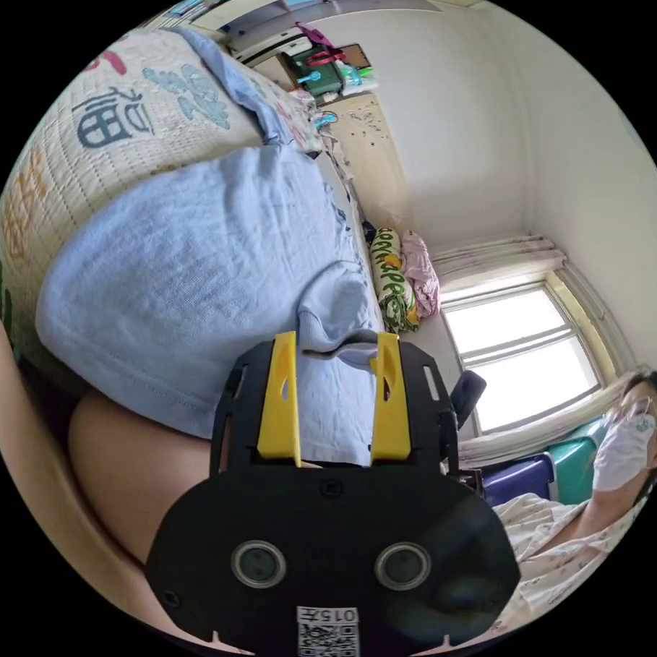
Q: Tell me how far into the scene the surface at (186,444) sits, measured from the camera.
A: 0.12 m.
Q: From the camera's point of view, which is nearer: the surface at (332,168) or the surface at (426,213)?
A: The surface at (332,168).
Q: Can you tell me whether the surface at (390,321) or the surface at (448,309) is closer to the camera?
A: The surface at (390,321).
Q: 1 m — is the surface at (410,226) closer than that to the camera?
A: No.
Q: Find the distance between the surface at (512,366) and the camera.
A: 1.85 m.
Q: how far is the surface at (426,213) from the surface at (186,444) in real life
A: 3.59 m.
